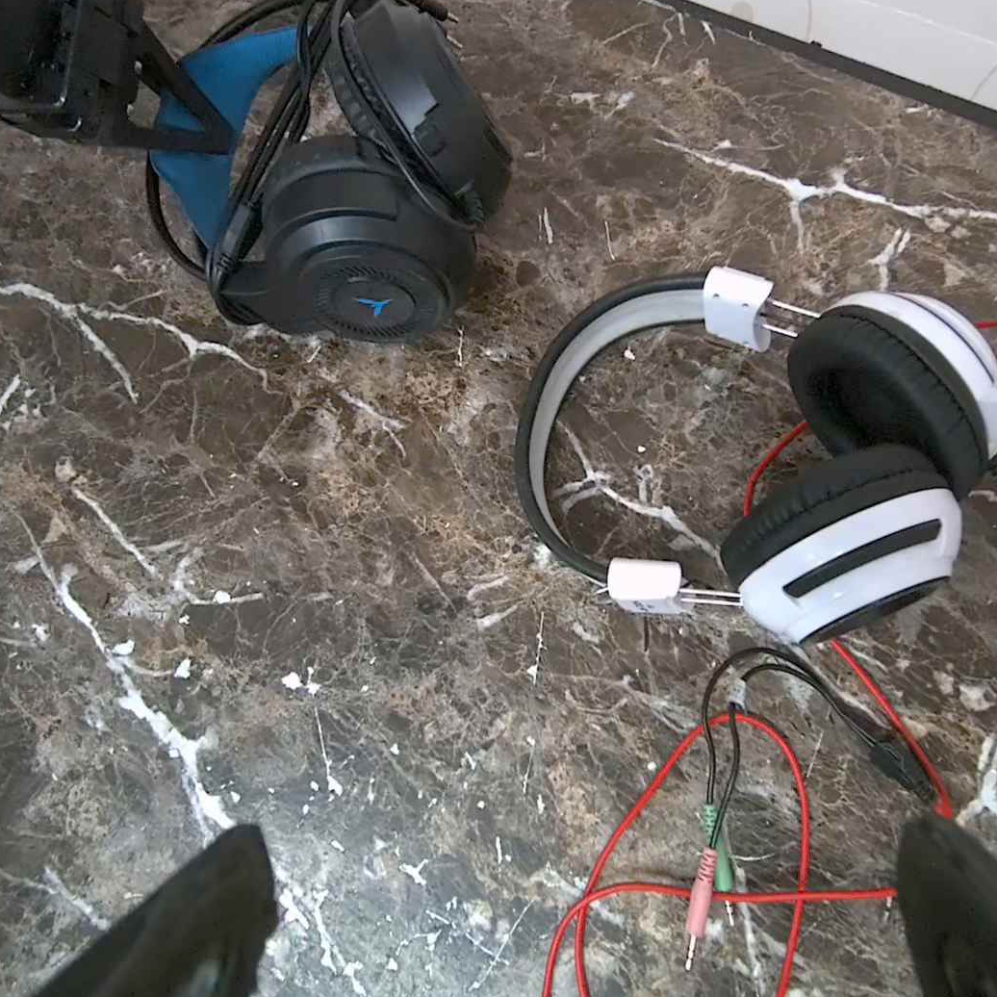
<question>A tray lid slides in from the camera's right side. Which is hidden first: the white headset at (846, 473) or the black headset at (367, 214)?</question>
<answer>The white headset.</answer>
<question>Suppose the picture is drawn on a screen starting at its bottom row. Which shows up first, the black headset at (367, 214) or the white headset at (846, 473)?</question>
<answer>The white headset.</answer>
<question>If something struck the white headset at (846, 473) on its left as seen in the photo, would the white headset at (846, 473) move toward the middle or the edge of the frame?</question>
<answer>The edge.</answer>
<question>Ranked by vertical place in the image, with rank 1 nearest the top edge, which of the white headset at (846, 473) or the black headset at (367, 214) has the lower-numbered rank?</question>
<answer>The black headset.</answer>
